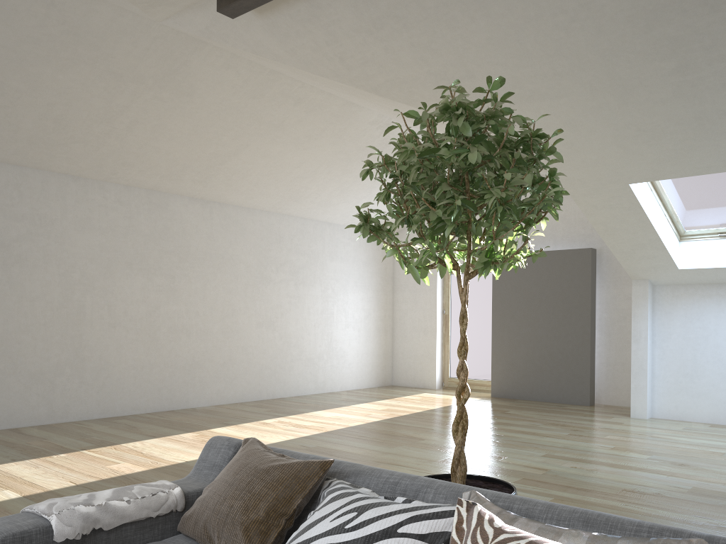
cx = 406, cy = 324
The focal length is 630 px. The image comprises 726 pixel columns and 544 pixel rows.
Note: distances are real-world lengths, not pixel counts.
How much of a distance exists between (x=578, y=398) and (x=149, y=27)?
6913 mm

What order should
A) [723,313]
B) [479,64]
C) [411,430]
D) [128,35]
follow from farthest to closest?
[723,313] > [411,430] > [128,35] > [479,64]

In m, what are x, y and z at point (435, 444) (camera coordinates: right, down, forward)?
(0.28, 1.15, 5.99)

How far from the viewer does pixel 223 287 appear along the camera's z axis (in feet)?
28.4

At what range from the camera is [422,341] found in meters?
11.1

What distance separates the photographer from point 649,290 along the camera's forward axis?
25.5 feet

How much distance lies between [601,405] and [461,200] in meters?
7.65

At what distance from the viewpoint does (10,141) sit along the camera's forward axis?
6236 millimetres

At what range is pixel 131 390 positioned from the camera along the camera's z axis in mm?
7631

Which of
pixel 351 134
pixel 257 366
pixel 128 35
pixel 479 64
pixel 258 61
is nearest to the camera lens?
pixel 479 64

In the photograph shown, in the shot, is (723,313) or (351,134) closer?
(723,313)

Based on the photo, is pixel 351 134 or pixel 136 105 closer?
pixel 136 105

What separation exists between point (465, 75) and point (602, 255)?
4.80 m

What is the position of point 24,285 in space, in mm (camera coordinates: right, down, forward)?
(-4061, -416, 6688)

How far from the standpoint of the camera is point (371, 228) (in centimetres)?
231

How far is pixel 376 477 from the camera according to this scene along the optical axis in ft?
6.54

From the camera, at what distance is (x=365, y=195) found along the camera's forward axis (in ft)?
31.6

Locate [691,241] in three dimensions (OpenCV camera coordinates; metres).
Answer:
(3.26, -0.94, 7.20)

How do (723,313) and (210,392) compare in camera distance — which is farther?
(210,392)

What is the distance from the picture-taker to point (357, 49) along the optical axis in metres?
5.07

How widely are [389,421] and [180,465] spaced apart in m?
2.80

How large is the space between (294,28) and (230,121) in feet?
7.19

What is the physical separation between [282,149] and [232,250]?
1.76 metres
